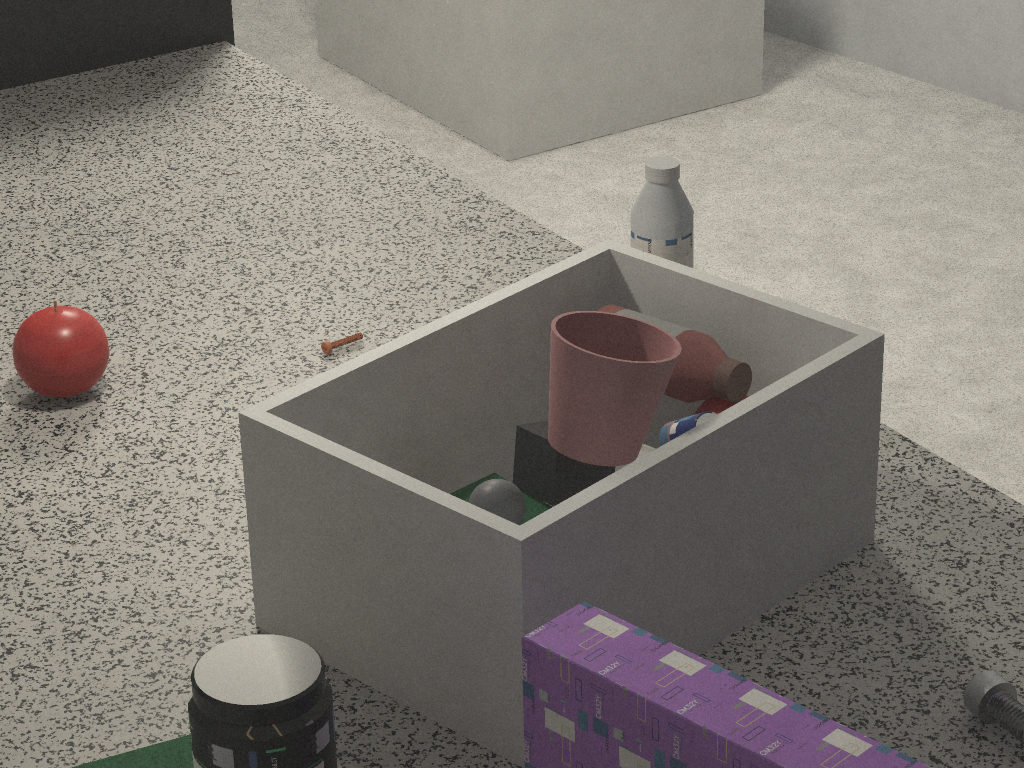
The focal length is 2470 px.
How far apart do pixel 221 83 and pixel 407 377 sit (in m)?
1.060

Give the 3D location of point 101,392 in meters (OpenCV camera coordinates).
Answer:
(-0.345, 0.007, 2.072)

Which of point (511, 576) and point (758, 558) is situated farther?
point (758, 558)

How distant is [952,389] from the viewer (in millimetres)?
3623

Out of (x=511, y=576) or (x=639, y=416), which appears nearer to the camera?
(x=511, y=576)

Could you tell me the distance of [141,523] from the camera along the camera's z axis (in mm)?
1875

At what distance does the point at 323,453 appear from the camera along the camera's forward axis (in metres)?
1.615

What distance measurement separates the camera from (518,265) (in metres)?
2.284

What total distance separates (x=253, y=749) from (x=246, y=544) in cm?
43.9

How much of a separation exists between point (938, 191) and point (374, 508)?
9.349 feet

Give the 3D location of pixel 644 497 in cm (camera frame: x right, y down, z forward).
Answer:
(8.5, 7.3, 159.0)

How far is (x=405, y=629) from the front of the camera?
1621 millimetres

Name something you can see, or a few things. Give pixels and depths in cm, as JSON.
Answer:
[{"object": "bolt", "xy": [338, 343], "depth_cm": 213.0}, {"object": "cup", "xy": [603, 388], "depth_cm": 164.8}]

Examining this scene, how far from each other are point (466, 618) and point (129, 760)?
0.229m

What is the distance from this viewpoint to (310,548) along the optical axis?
166.3cm

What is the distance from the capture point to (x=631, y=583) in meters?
1.608

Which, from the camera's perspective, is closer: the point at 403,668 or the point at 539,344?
the point at 403,668

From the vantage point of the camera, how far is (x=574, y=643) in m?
1.394
